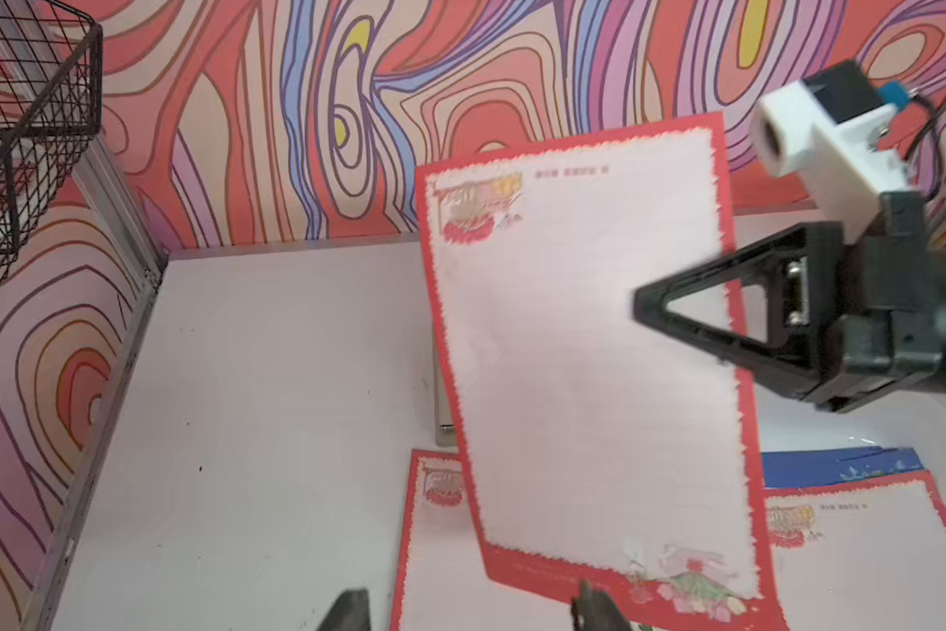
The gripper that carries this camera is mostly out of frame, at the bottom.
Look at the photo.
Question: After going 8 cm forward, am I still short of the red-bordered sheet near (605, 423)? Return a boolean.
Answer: True

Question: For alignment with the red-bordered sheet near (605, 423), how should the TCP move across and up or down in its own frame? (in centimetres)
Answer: 7.2 right, then 9.1 down

